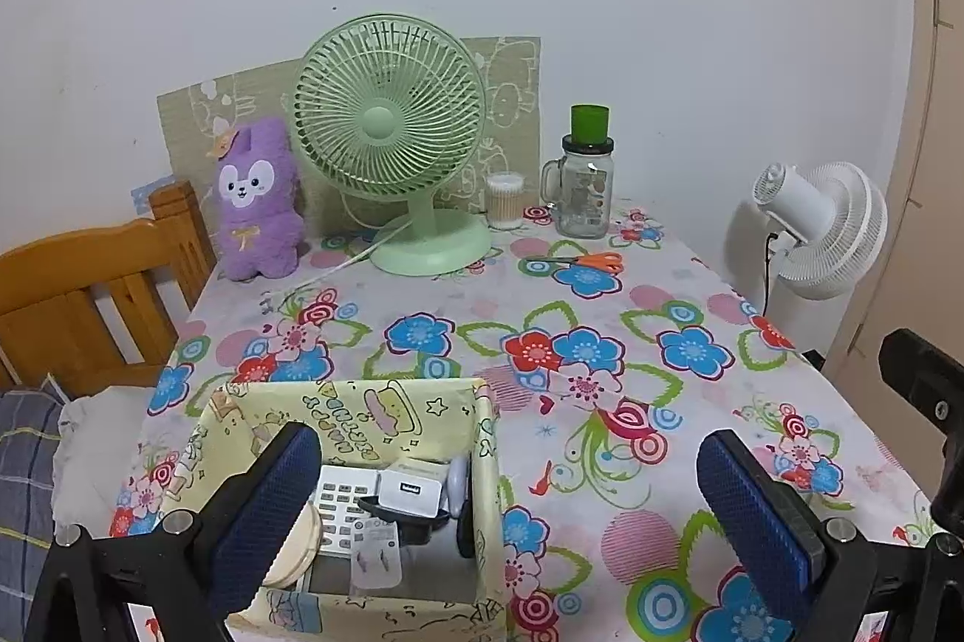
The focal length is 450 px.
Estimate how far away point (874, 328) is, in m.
1.047
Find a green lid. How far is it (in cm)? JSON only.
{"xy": [589, 124], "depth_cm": 56.4}
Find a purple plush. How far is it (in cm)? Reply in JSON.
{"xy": [255, 197], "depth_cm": 53.5}
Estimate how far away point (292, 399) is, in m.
0.276
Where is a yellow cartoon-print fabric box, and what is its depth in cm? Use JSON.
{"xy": [354, 619], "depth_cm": 15.6}
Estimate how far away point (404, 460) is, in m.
0.298
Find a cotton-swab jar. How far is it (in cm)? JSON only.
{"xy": [505, 197], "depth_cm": 65.3}
